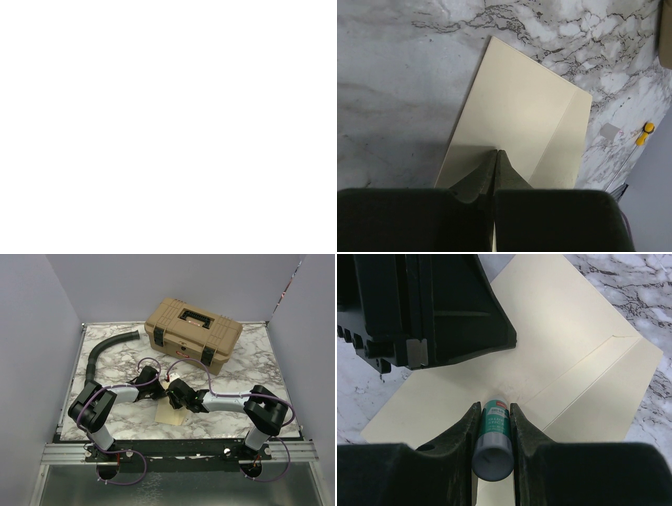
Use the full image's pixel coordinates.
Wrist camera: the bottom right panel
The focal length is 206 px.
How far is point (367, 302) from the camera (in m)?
0.063
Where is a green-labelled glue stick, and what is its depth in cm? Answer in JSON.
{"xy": [493, 435], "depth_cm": 10.4}
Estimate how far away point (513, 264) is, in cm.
15.4
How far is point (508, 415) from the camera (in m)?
0.132
